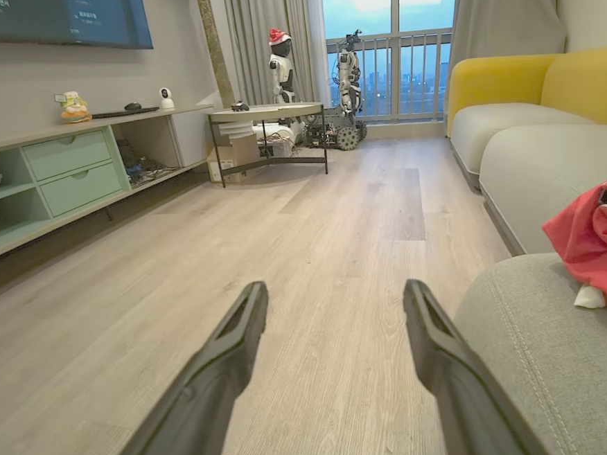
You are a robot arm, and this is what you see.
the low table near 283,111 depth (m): 2.15
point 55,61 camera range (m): 1.90
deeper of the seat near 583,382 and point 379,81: point 379,81
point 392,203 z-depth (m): 1.78
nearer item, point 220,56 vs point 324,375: point 324,375
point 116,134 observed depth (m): 2.27
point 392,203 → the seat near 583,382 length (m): 1.55
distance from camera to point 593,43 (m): 2.24
